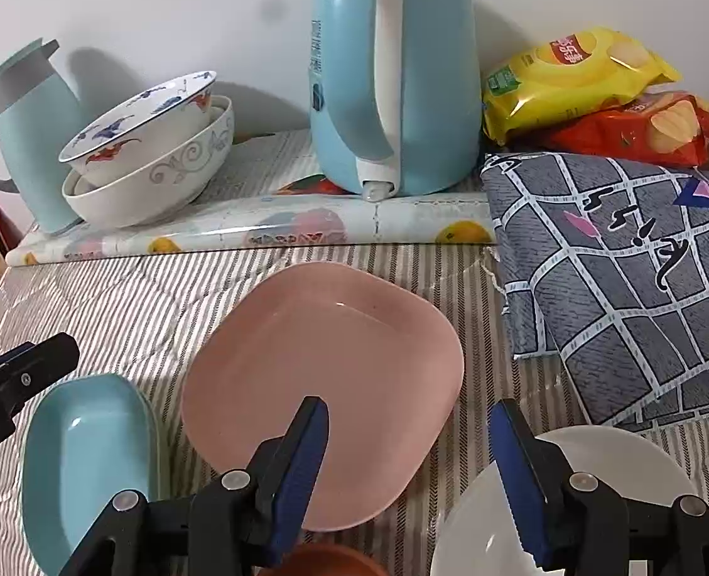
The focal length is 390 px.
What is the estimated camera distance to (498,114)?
11.08 inches

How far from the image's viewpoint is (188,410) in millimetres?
198

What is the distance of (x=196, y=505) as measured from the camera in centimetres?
6.7

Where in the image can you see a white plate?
[610, 470]

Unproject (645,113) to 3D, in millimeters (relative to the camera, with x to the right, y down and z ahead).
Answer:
(214, -139, 209)

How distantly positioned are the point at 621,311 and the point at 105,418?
31.4 cm

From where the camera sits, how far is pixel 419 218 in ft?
0.85

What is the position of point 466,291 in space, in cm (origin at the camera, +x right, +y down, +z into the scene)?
(7.4, 0.2, 25.0)

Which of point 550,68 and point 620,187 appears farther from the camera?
point 550,68

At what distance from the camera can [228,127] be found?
0.33 metres

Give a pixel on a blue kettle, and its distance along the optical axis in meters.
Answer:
(395, 63), 0.219 meters

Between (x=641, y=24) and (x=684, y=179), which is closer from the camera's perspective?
(x=684, y=179)

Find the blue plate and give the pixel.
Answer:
[81,463]

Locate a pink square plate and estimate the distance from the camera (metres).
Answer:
(327, 375), 0.230 metres

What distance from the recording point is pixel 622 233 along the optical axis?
0.20 metres

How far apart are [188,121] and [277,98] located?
138mm

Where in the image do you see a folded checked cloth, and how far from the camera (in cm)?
(654, 282), 18.2 cm

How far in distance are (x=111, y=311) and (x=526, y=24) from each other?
1.573 feet

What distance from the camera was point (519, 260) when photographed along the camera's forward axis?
8.07 inches

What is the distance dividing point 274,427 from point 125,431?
3.95 inches

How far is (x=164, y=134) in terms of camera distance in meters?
0.28

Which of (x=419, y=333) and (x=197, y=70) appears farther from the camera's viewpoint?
(x=197, y=70)
